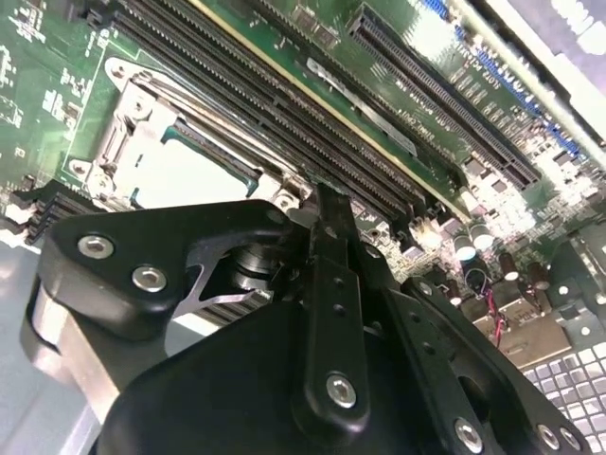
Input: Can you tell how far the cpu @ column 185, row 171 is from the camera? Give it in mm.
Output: about 158 mm
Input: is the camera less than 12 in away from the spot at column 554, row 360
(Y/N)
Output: Y
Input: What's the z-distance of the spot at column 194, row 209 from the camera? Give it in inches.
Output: about 3.8 in
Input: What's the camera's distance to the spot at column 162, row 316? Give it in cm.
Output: about 6.9 cm
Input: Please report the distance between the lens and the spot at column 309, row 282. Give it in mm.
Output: about 91 mm
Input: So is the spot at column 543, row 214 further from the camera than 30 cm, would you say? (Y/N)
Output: N
